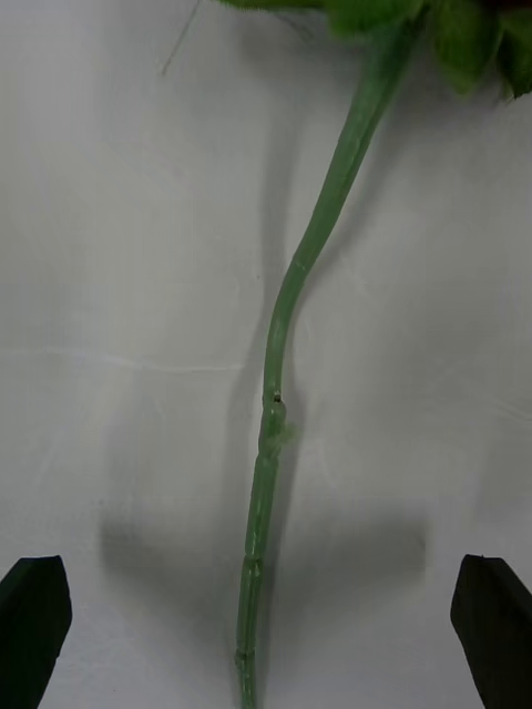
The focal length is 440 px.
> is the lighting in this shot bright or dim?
Dim
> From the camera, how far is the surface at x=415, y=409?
About 0.109 metres.
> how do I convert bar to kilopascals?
Multiply the bar value by 100 to get kilopascals.
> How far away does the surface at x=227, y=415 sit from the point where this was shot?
The surface at x=227, y=415 sits about 0.112 metres away.
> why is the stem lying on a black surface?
It isn't, the surface under the stem is whitish-grey.
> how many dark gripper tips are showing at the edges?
Two gripper tips
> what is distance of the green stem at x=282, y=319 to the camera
Estimated at 0.104 metres.
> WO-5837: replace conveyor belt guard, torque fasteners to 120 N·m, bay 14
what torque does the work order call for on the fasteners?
The work order calls for 120 N·m.
